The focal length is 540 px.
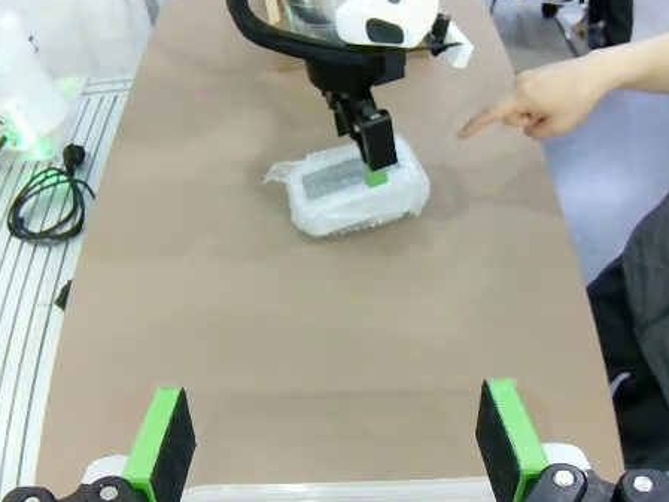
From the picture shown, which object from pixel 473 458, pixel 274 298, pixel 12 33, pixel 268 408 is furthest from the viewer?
pixel 12 33

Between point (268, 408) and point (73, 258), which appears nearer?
point (268, 408)

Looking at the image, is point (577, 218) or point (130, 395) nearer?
point (130, 395)

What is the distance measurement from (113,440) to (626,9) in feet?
8.49

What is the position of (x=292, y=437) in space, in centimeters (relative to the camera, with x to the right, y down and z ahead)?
(-3.9, 17.7, 49.7)

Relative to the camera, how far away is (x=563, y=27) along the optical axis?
7.808 ft

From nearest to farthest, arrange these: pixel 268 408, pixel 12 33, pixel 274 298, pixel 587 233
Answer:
pixel 268 408 → pixel 274 298 → pixel 12 33 → pixel 587 233

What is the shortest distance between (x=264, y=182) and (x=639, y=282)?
52.7 cm

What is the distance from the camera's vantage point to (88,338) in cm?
55.7

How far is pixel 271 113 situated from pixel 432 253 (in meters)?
0.31

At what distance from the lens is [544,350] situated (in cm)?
53.5

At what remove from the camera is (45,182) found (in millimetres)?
847

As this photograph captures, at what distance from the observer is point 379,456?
0.48 metres

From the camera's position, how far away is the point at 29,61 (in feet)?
2.66

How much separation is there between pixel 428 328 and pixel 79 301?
39.5 cm

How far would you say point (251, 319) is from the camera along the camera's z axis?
1.862 feet

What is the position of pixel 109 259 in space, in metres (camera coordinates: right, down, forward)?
(-0.269, 0.011, 0.614)

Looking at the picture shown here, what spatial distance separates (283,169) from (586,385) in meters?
0.41

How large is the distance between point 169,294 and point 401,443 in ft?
0.97

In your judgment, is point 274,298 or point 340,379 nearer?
point 340,379

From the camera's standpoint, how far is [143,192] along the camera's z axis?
0.67m

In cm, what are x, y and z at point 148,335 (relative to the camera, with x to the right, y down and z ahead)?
(-20.0, 9.2, 55.8)

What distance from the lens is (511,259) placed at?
0.60m
